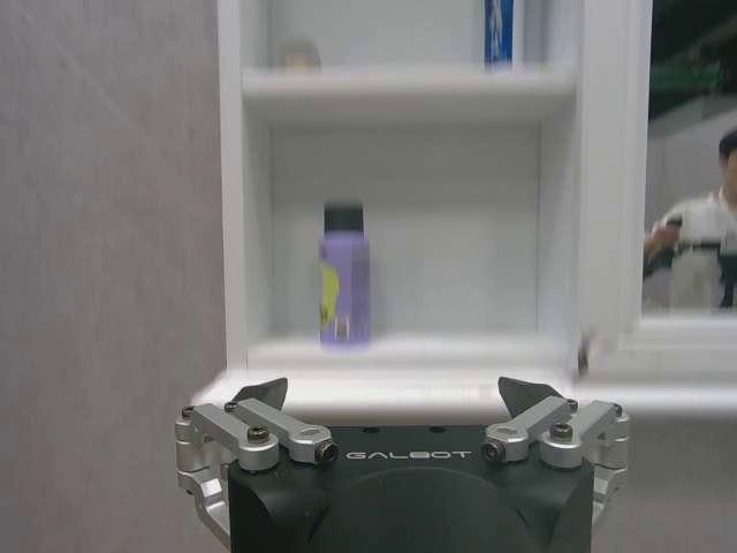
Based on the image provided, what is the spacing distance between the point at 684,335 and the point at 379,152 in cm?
30.7

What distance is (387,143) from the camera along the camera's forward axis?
1.484 ft

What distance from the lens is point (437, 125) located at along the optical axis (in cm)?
44.8

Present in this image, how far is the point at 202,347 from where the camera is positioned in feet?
1.515

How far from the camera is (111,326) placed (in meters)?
0.463

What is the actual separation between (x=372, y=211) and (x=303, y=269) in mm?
91

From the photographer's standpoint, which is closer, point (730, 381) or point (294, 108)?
point (730, 381)

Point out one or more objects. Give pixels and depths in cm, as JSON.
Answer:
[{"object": "dark cap", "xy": [343, 218], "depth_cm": 38.8}]

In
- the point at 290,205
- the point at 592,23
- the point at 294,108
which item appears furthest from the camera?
the point at 290,205

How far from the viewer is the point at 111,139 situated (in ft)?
1.490

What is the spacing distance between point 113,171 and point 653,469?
2.084 ft

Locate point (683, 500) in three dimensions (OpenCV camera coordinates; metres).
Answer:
(0.327, 0.227, 0.466)

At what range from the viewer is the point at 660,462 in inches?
18.20

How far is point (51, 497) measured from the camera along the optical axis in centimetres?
48.4

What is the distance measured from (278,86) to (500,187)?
0.231 meters

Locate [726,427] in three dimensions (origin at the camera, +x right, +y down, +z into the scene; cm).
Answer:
(37.1, 15.1, 46.5)

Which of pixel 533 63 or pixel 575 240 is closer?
pixel 575 240

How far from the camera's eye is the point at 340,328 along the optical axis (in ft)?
1.255
